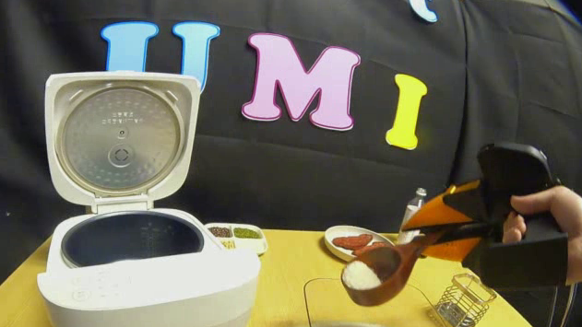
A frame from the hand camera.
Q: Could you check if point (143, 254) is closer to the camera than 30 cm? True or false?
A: false
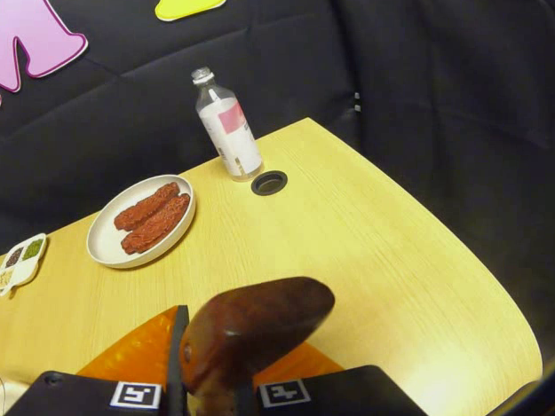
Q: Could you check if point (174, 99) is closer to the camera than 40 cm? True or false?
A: false
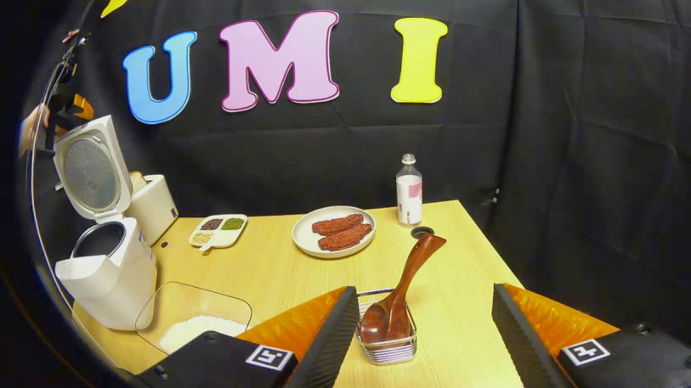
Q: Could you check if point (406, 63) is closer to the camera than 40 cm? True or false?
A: false
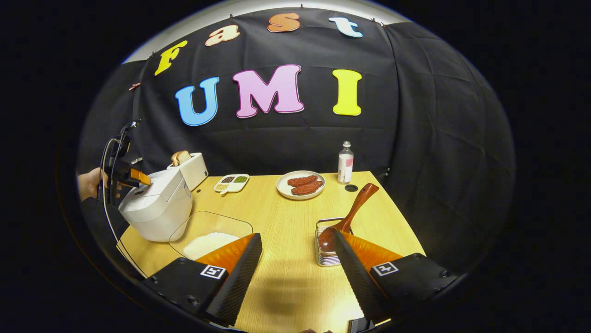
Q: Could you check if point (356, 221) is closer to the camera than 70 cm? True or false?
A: true
